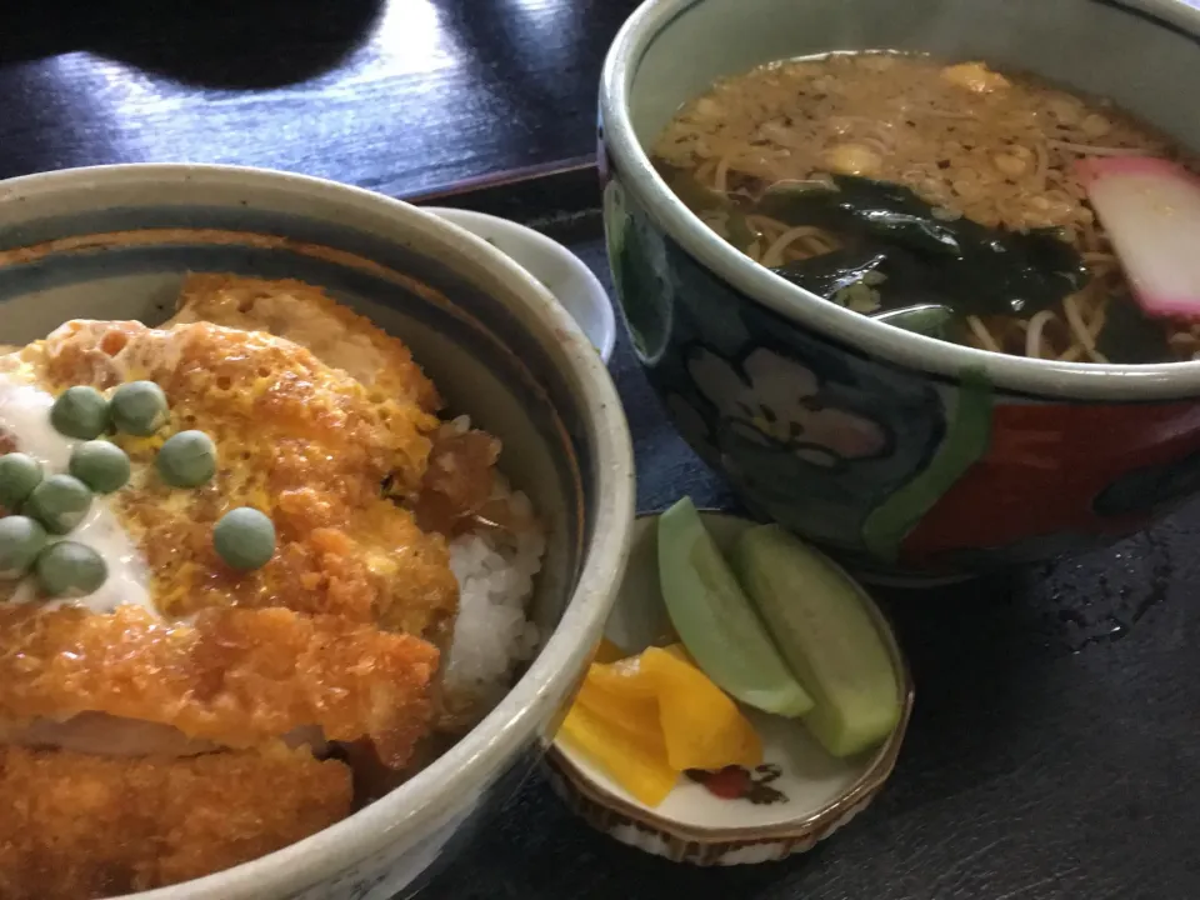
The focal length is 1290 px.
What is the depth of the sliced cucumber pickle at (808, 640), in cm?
27.0
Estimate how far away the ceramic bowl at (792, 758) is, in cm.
24.7
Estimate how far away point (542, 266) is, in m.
0.356
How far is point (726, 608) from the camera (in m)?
0.271
